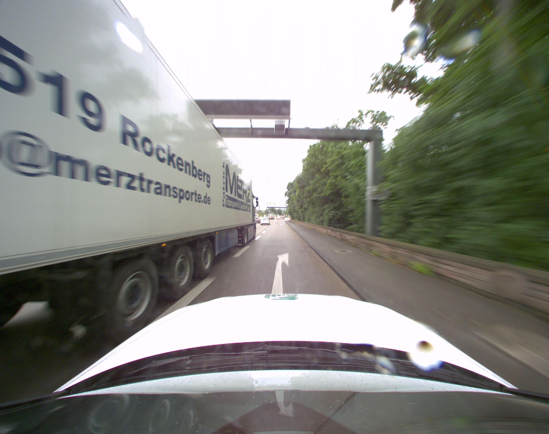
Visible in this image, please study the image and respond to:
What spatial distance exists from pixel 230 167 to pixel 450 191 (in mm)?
6713

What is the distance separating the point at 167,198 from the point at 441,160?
6797 millimetres

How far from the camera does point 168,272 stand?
11.8 feet

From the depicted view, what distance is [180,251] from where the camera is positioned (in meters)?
3.91

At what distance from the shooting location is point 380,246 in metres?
7.30

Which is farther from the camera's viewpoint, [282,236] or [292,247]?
[282,236]

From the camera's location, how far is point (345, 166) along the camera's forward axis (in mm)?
14356

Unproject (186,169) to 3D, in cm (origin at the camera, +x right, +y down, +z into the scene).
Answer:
(-179, -89, 398)

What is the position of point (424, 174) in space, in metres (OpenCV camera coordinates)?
(4.30, -1.19, 6.07)

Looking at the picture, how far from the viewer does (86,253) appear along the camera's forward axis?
1.92m

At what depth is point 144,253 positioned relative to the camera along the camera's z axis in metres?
2.74

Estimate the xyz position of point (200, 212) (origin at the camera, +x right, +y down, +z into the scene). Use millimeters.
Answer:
(-1775, -79, 4696)

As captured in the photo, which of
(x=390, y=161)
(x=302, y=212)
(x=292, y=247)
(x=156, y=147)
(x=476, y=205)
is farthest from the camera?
(x=302, y=212)

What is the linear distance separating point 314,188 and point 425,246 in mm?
14817

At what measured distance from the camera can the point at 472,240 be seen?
4.54m

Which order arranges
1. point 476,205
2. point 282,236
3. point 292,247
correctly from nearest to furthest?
point 476,205
point 292,247
point 282,236

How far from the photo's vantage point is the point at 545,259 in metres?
3.33

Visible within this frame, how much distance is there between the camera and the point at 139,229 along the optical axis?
2640 millimetres

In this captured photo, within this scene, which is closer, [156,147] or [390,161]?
[156,147]

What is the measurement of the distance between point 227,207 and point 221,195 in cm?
84

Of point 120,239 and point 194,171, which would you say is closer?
point 120,239

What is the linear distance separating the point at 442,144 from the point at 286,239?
10.1 metres

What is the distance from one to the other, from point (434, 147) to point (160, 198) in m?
6.03
